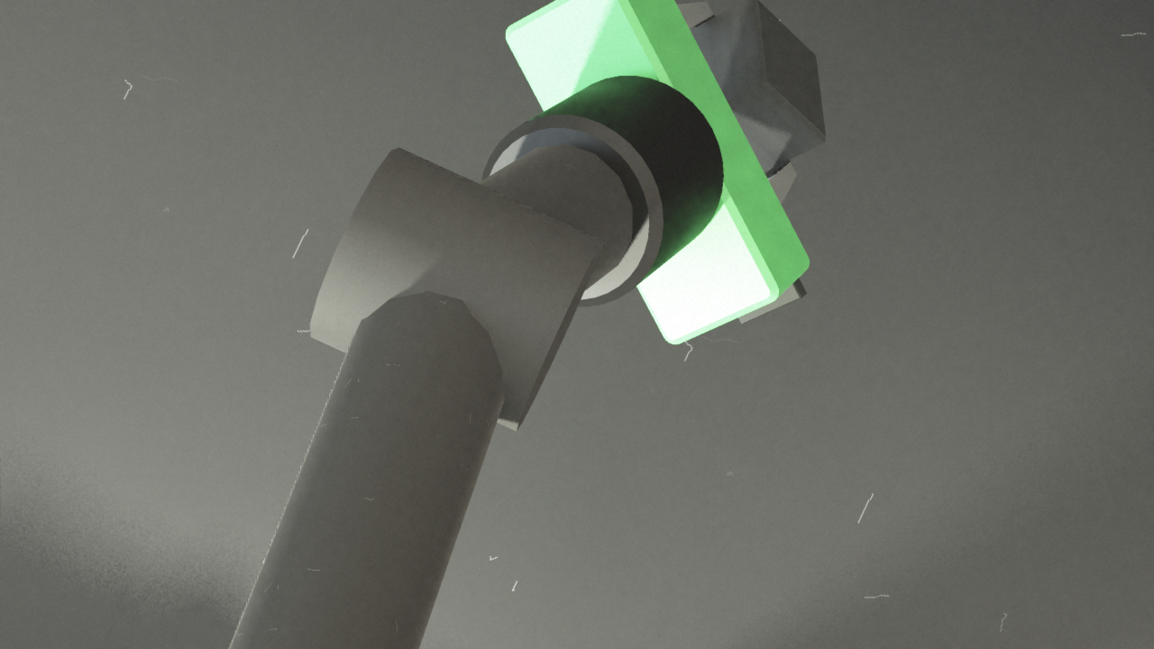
> Check if the surface at column 432, row 377 is closer to camera than the surface at column 260, row 536.
1: Yes
2: No
1: Yes
> Is it the case that the surface at column 516, row 123 lies farther from the camera than the surface at column 673, row 59?
1: No
2: Yes
2: Yes
> So which is further, the surface at column 352, row 267 or the surface at column 57, row 547?
1: the surface at column 57, row 547
2: the surface at column 352, row 267
1: the surface at column 57, row 547
